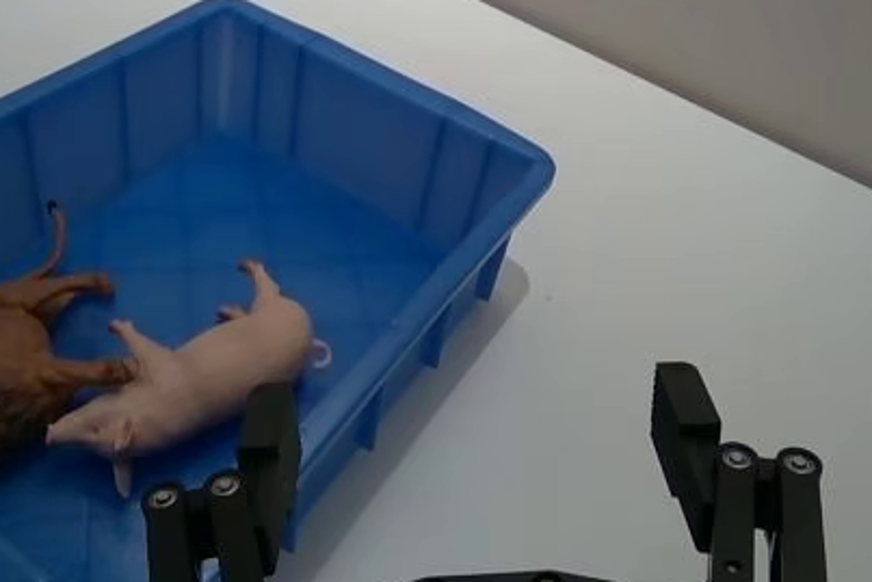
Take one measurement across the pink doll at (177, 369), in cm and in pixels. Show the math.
Real span ≈ 8.9 cm
Opposite edges: (63, 445), (289, 296)
Apparent span = √((289 - 63)² + (445 - 296)²) = 271 px
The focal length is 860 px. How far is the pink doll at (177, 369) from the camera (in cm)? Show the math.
Depth = focal length × real span / apparent span = 860 × 8.9 / 271 = 28.2 cm
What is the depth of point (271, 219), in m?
0.386
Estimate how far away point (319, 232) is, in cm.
38.6
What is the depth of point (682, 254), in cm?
43.4
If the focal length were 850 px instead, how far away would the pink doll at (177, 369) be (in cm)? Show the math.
Depth = focal length × real span / apparent span = 850 × 8.9 / 271 = 27.9 cm
